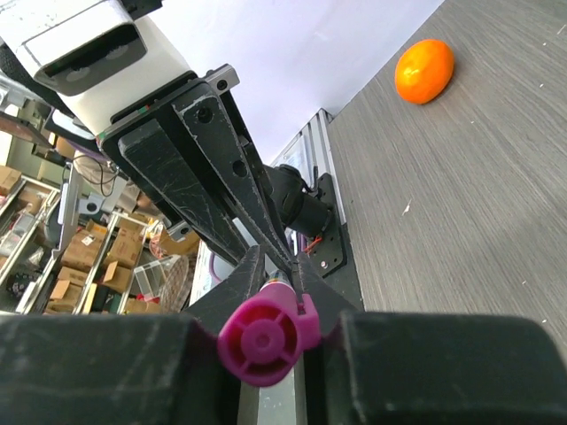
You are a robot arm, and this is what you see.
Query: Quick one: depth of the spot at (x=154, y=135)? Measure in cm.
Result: Roughly 16.0 centimetres.
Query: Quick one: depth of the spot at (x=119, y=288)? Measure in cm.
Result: Roughly 359.8 centimetres.
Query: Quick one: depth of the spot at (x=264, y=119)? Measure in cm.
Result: Roughly 78.3 centimetres.
